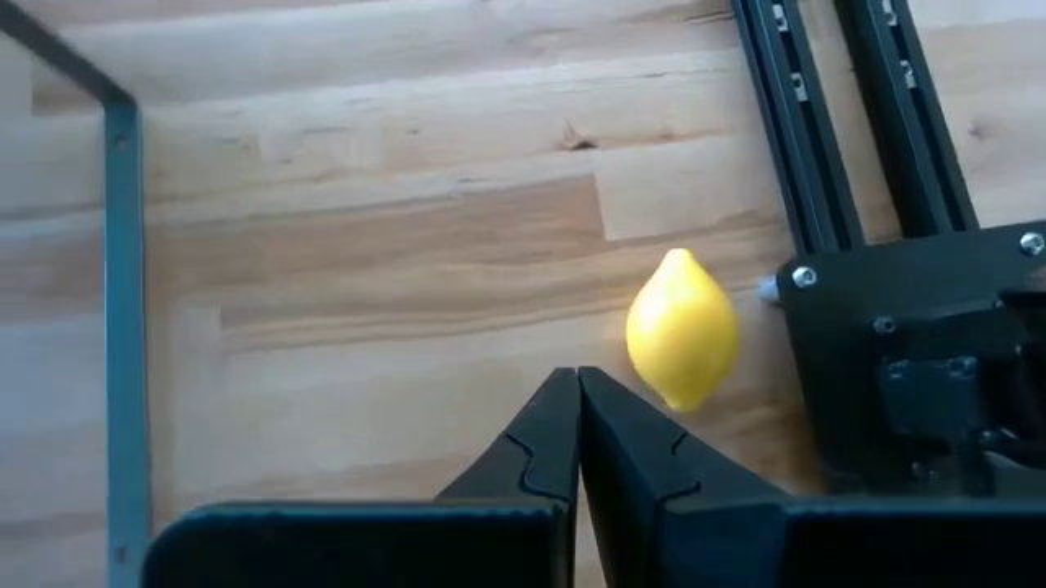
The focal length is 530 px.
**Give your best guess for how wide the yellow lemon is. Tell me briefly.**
4.6 centimeters

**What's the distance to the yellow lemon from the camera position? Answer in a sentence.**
The camera is 19.9 centimeters from the yellow lemon.

